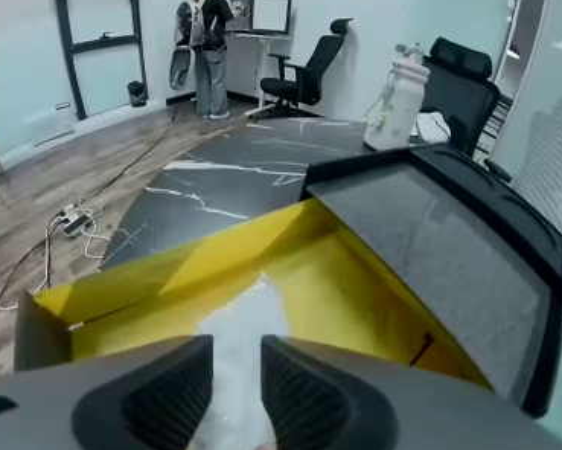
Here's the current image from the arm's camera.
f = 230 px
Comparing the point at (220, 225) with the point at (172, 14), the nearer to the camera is the point at (220, 225).
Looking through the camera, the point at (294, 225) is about 0.19 m away.
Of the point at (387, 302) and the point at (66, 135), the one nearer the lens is the point at (387, 302).
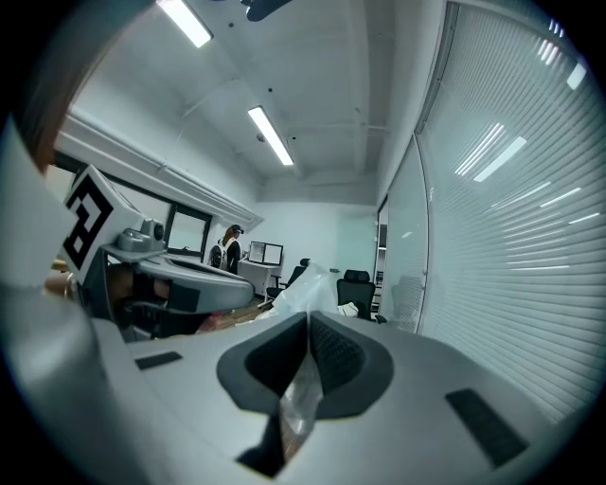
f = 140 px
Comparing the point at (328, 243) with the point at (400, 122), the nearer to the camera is the point at (400, 122).
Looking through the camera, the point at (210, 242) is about 2.87 m away.
